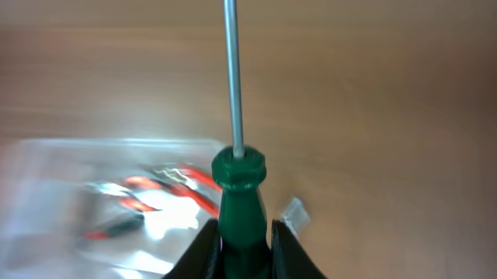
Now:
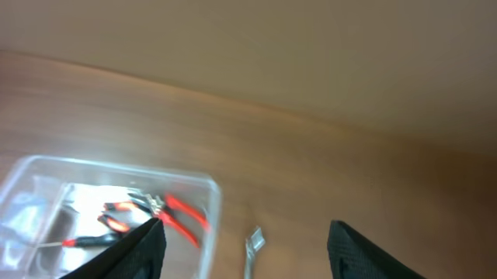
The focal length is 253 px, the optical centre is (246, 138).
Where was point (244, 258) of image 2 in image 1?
hidden
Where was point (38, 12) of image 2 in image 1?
out of view
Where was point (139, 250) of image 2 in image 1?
on the gripper
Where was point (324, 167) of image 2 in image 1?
[385, 112]
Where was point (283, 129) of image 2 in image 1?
[322, 66]
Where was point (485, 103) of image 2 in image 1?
out of view
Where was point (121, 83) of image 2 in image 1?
[119, 40]
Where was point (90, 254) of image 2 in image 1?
[115, 238]
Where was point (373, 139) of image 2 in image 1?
[462, 60]
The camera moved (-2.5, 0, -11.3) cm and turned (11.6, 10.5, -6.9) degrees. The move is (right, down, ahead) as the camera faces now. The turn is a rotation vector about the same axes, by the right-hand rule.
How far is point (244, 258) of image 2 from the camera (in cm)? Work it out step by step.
Match in image 1: hidden, so can't triangulate
Depth ≈ 41.8 cm
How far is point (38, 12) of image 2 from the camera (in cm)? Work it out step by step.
Match in image 1: out of view, so can't triangulate
Depth ≈ 49.5 cm
